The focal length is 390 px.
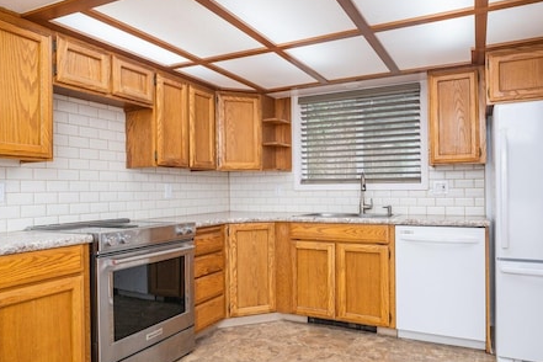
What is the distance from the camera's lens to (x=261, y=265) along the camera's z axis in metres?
3.49

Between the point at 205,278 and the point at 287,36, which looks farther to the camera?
the point at 205,278

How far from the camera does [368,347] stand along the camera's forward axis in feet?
9.36

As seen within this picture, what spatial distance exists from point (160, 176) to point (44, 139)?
1310 mm

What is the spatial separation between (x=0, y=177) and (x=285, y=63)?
205 cm

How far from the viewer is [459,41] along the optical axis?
2.58 metres

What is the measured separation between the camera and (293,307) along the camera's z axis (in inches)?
136

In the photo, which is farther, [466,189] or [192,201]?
[192,201]

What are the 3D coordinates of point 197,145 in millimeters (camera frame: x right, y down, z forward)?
(-652, -307, 3562)

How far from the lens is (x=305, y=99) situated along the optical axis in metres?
4.11

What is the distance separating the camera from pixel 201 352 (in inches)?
113

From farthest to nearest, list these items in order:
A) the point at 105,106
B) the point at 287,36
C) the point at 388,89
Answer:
the point at 388,89
the point at 105,106
the point at 287,36

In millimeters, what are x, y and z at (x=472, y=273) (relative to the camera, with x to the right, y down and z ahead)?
(1494, 691, 2755)

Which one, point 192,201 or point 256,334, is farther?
point 192,201

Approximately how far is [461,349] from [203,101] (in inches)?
118

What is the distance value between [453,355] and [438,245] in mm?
796

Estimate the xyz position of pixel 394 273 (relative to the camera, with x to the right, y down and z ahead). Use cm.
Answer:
(99, 75, 302)

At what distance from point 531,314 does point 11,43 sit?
3.47 metres

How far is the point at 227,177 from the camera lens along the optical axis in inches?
177

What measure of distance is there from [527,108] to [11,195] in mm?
3263

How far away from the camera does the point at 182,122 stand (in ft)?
11.1

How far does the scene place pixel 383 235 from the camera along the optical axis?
121 inches

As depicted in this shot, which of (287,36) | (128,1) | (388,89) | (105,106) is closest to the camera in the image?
(128,1)
